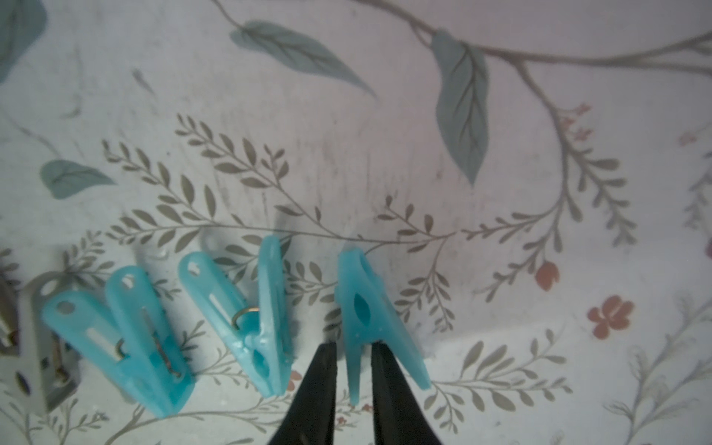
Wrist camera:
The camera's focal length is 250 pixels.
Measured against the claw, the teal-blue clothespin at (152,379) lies left.
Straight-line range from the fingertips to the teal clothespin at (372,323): 0.7in.
